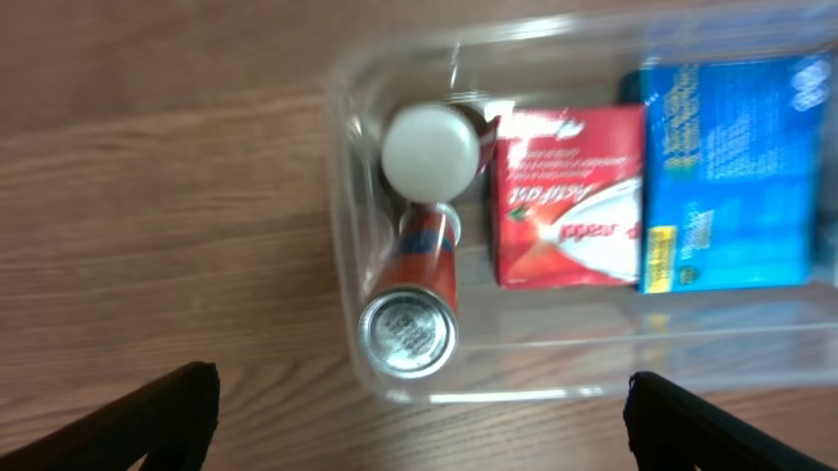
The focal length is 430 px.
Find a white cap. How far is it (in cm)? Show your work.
Pixel: (432, 143)
Edges: (431, 105), (431, 202)
Apparent size = 202 - 105 = 97 px
Real size: about 2.8 cm
Depth = focal length * real size / apparent size = 430 * 2.8 / 97 = 12.4 cm
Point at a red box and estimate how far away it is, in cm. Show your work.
Pixel: (566, 190)
Edges: (566, 109), (573, 285)
Apparent size = sqrt((573 - 566)^2 + (285 - 109)^2) = 176 px
Real size: about 8.6 cm
Depth = focal length * real size / apparent size = 430 * 8.6 / 176 = 21.0 cm
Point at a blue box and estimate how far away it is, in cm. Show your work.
Pixel: (735, 110)
Edges: (735, 62), (735, 287)
Apparent size = 287 - 62 = 225 px
Real size: about 10.8 cm
Depth = focal length * real size / apparent size = 430 * 10.8 / 225 = 20.6 cm
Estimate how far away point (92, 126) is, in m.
0.24
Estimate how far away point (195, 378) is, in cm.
8.6
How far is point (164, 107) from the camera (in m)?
0.24
